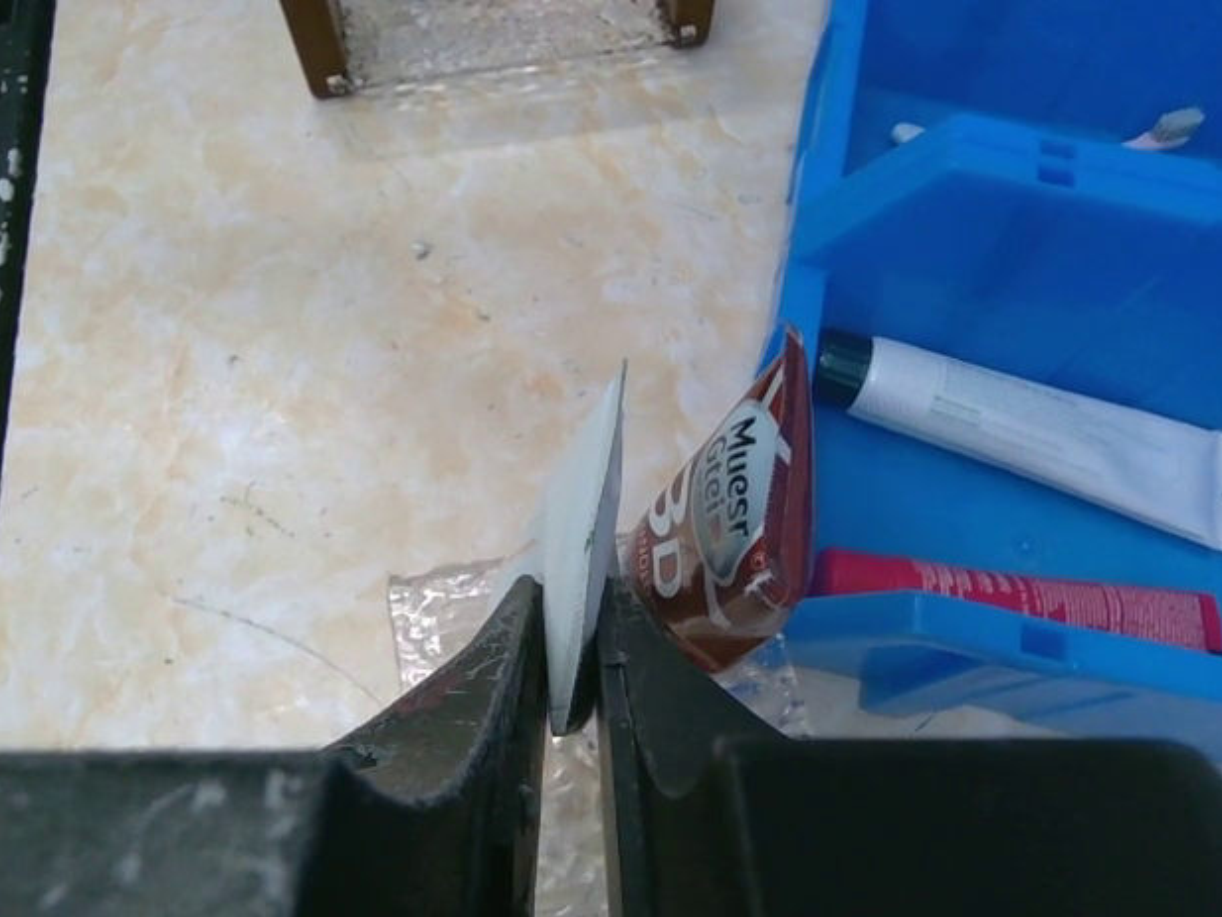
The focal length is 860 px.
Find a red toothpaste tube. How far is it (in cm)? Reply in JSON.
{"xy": [1161, 614], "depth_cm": 29.6}
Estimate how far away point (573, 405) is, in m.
0.340
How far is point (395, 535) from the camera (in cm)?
31.7
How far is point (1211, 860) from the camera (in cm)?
3.1
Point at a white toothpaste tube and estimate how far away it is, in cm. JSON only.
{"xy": [1131, 460], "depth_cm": 31.8}
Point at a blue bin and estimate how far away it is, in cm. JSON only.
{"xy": [1195, 288], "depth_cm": 26.9}
